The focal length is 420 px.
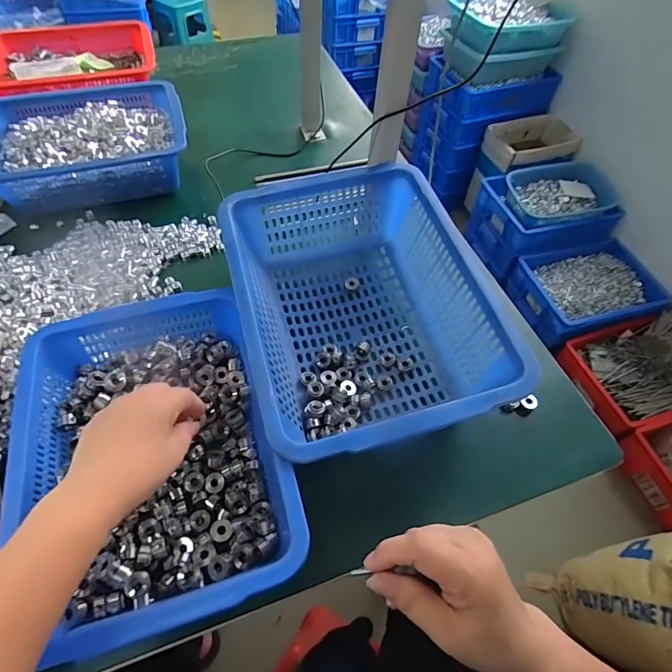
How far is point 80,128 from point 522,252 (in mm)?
1417

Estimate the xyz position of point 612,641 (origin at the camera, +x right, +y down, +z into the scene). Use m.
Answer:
(0.586, 0.647, 0.887)

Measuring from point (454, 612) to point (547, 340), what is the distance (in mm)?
1330

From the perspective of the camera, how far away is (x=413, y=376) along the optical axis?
52.7 centimetres

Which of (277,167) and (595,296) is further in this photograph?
(595,296)

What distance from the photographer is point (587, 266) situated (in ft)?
5.114

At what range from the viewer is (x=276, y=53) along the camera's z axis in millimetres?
1070

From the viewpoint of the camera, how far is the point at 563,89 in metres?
2.191

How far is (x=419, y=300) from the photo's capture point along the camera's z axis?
1.864ft

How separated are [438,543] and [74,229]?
685 millimetres

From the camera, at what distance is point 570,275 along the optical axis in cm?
151.5

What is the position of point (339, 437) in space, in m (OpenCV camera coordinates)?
(0.003, 0.091, 0.378)

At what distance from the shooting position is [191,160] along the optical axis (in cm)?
79.9

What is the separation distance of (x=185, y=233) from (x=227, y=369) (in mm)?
293

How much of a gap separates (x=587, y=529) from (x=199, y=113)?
1461 mm

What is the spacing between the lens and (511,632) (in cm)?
26.9

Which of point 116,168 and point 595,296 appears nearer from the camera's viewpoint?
point 116,168

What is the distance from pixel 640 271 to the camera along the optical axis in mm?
1509

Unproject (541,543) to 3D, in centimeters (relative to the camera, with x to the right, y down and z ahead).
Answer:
(61.9, 62.6, 126.0)

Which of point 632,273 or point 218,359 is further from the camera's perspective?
point 632,273

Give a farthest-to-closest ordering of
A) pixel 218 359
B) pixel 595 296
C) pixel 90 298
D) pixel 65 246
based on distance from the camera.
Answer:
pixel 595 296, pixel 65 246, pixel 90 298, pixel 218 359

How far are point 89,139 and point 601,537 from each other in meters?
1.487

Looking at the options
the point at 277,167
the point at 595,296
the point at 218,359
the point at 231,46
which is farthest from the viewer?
the point at 595,296
